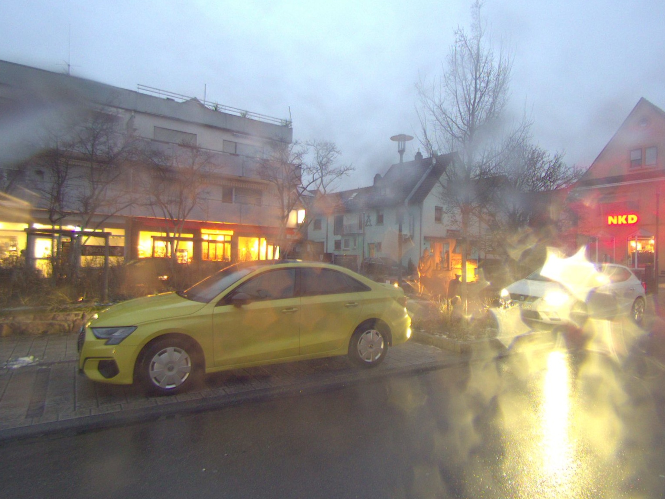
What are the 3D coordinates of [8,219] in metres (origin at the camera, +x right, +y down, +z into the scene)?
(-15.63, -1.40, 20.74)

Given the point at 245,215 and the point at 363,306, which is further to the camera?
the point at 245,215

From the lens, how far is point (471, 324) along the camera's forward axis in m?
8.42

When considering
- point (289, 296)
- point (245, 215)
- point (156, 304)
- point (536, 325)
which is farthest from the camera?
point (245, 215)

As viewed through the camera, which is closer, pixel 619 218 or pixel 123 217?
pixel 123 217

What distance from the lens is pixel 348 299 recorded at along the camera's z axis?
575 centimetres

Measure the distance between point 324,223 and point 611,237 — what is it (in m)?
27.6

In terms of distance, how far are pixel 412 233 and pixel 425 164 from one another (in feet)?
93.9

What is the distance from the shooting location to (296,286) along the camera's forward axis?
5.58 meters

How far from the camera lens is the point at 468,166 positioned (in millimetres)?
8065

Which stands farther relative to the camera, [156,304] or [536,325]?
[536,325]

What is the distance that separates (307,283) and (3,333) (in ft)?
18.8

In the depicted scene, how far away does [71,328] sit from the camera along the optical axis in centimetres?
790

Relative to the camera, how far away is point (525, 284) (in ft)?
31.3

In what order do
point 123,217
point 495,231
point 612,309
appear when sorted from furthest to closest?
point 123,217
point 495,231
point 612,309

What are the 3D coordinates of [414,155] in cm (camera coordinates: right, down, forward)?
(181, -200, 945)

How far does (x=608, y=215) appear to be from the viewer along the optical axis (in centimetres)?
3282

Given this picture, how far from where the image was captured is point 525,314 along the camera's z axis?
9293 millimetres

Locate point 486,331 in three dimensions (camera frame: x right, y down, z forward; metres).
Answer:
(2.84, 1.45, 7.82)

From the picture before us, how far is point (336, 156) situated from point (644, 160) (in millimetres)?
31180

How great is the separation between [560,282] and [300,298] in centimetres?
664

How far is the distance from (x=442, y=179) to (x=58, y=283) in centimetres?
804

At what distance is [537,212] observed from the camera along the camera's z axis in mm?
18942
